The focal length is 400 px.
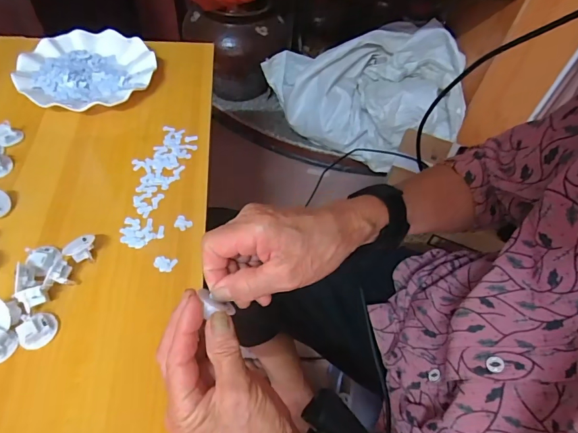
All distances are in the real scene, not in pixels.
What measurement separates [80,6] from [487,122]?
3.839 feet

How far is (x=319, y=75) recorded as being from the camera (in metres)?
1.039

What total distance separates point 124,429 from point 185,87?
0.468 meters

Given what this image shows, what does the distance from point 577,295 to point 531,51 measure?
2.577 ft

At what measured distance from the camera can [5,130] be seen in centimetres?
49.3

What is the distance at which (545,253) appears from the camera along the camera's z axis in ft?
0.999

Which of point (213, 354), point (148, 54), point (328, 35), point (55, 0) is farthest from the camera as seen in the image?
point (328, 35)

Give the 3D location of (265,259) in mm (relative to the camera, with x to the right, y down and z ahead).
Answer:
(-18, 32, 294)

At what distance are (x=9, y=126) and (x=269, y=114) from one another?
2.771 feet

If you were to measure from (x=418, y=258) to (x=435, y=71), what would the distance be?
65.5cm

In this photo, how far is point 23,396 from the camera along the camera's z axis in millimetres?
331

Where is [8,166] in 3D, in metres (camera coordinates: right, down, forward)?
(-0.332, -0.059, 0.472)

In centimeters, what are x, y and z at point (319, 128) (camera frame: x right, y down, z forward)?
(8.1, -23.8, 107.6)

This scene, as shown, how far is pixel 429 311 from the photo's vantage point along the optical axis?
1.357 feet

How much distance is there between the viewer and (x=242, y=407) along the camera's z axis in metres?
0.273

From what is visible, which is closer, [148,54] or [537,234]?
[537,234]

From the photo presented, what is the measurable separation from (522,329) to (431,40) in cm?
89.0

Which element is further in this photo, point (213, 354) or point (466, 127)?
point (466, 127)

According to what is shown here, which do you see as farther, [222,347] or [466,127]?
[466,127]

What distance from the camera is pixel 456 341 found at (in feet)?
1.110

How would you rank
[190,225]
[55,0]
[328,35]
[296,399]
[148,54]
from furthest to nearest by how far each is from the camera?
[328,35], [55,0], [296,399], [148,54], [190,225]

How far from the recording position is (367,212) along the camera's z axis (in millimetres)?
322

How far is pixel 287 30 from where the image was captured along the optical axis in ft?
3.828
